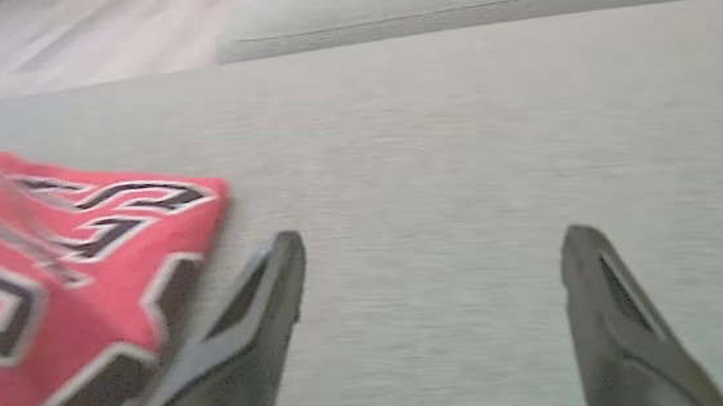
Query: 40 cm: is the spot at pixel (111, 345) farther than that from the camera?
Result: Nope
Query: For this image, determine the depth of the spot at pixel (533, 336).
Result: 18.4 cm
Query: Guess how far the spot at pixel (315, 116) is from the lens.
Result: 32.0 cm
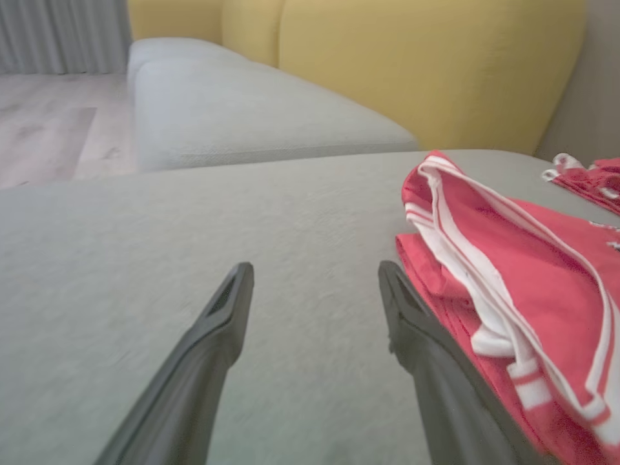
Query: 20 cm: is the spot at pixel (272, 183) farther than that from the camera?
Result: Yep
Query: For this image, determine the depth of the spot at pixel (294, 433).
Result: 12.3 cm
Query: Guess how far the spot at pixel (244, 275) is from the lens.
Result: 9.7 cm
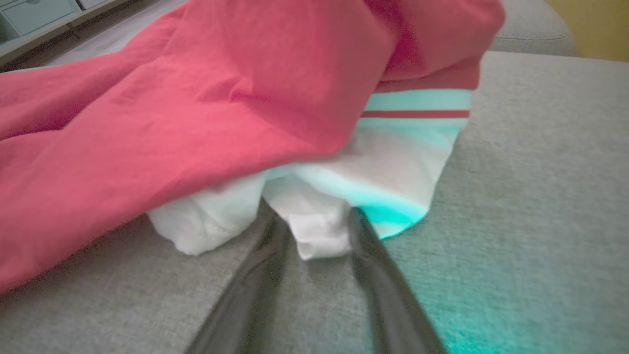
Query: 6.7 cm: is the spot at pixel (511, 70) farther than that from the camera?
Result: Yep
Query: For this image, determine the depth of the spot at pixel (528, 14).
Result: 31.2 cm
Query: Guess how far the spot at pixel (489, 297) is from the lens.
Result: 7.4 cm
